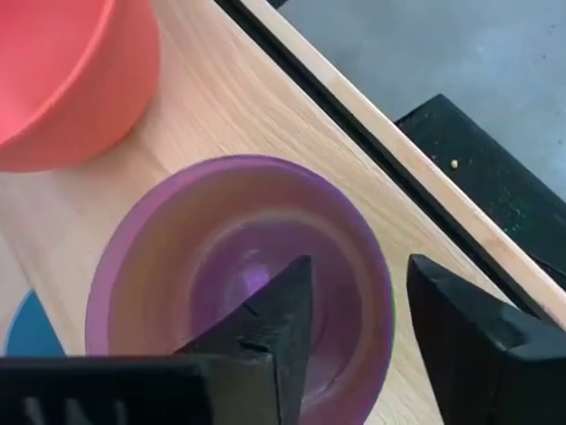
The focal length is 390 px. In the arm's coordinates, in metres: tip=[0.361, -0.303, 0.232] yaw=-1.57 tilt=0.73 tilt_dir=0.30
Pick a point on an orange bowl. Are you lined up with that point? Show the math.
Orange bowl: at (58, 63)
Going straight down, the gripper lands at: (384, 294)
Offset right in the image ≈ -0.211 m
Offset up in the image ≈ 0.158 m
Image right, in the arm's axes = (cos(yaw), sin(yaw)) = (cos(-1.57), sin(-1.57)) = (0.001, -1.000)
Image up, in the arm's axes = (-sin(yaw), cos(yaw)) = (1.000, 0.001)
Move = offset right * image right + offset up * image up = -0.211 * (0.001, -1.000) + 0.158 * (1.000, 0.001) = (0.158, 0.211) m
Goal = tip + move = (0.361, -0.303) + (0.158, 0.211) = (0.519, -0.092) m
Length of the move = sqrt(0.158^2 + 0.211^2) = 0.264 m
Lined up (within 0.02 m)? 0.264 >= 0.02, so no
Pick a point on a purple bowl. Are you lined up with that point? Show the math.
Purple bowl: at (244, 213)
Going straight down, the gripper lands at: (384, 294)
Offset right in the image ≈ -0.059 m
Offset up in the image ≈ 0.036 m
Image right, in the arm's axes = (cos(yaw), sin(yaw)) = (cos(-1.57), sin(-1.57)) = (0.001, -1.000)
Image up, in the arm's axes = (-sin(yaw), cos(yaw)) = (1.000, 0.001)
Move = offset right * image right + offset up * image up = -0.059 * (0.001, -1.000) + 0.036 * (1.000, 0.001) = (0.036, 0.059) m
Goal = tip + move = (0.361, -0.303) + (0.036, 0.059) = (0.397, -0.244) m
Length of the move = sqrt(0.036^2 + 0.059^2) = 0.069 m
Lined up (within 0.02 m)? 0.069 >= 0.02, so no
